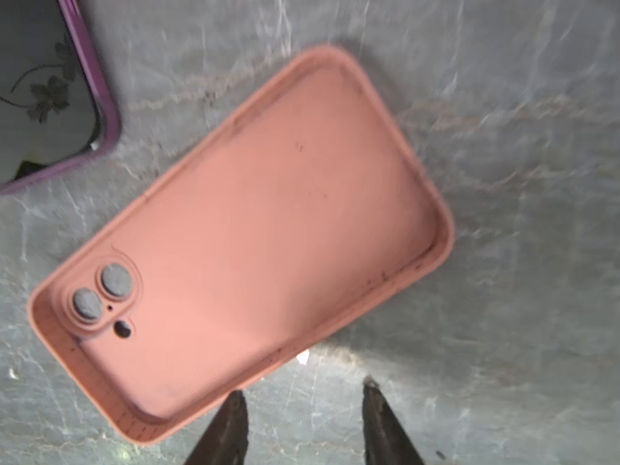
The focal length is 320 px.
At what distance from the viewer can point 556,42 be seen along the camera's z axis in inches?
3.73

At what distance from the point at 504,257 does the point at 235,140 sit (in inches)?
3.82

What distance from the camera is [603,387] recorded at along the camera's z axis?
0.369 ft

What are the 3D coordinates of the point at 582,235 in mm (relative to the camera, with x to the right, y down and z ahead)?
(85, 1, 104)

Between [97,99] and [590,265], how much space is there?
0.17 metres

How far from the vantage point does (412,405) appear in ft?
0.40

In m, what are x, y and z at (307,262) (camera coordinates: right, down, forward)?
(-0.001, 0.010, 0.117)

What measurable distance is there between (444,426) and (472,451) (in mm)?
13

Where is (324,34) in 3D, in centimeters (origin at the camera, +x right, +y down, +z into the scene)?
(0.5, -5.9, 10.2)

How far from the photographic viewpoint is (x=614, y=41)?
0.09 metres

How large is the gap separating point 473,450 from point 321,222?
3.81 inches

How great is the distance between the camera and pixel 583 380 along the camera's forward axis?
0.370 feet

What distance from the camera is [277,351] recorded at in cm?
12.5

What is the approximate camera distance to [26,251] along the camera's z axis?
134mm

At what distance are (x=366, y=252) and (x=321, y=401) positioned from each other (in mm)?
58

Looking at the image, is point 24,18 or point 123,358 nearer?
point 24,18

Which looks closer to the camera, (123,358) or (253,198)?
(253,198)

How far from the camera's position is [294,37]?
104mm

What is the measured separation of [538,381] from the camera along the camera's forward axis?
0.377ft

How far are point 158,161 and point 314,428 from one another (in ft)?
0.37
